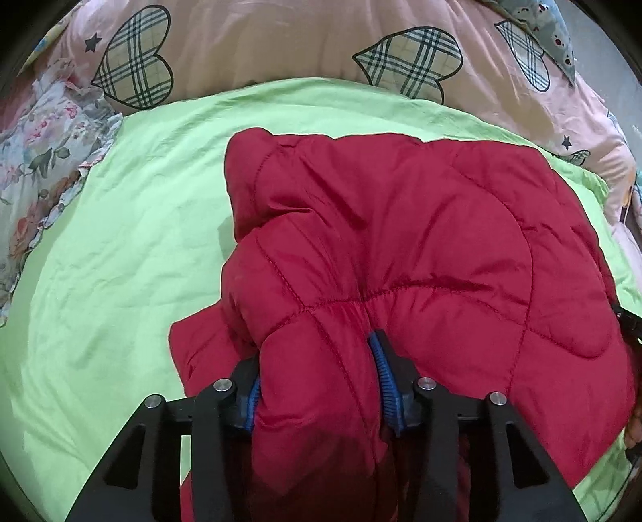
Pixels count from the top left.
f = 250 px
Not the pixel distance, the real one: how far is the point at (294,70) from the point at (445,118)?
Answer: 287 mm
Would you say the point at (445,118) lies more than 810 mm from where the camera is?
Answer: No
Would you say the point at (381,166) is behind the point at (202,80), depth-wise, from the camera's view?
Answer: No
